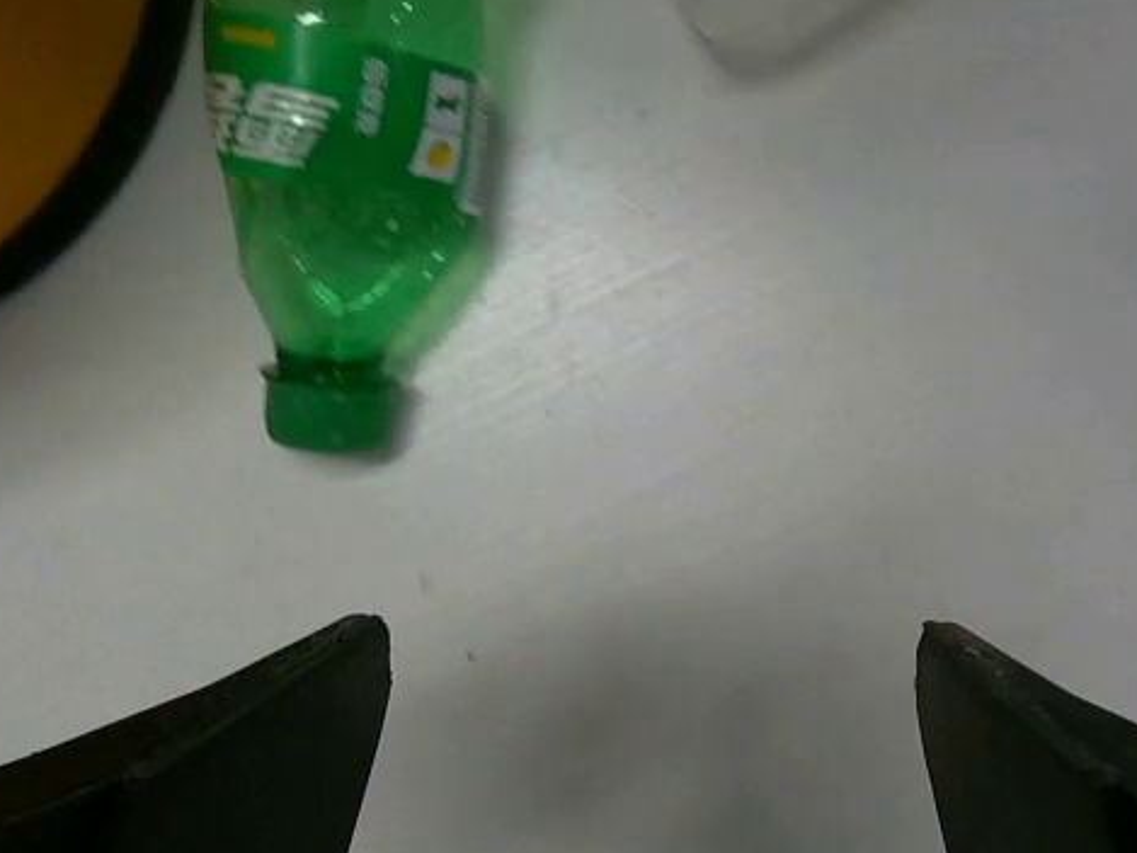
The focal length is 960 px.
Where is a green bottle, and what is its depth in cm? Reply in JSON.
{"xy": [347, 102], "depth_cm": 19.3}
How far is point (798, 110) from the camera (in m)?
0.25
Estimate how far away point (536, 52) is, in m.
0.25
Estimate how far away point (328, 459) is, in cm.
25.4
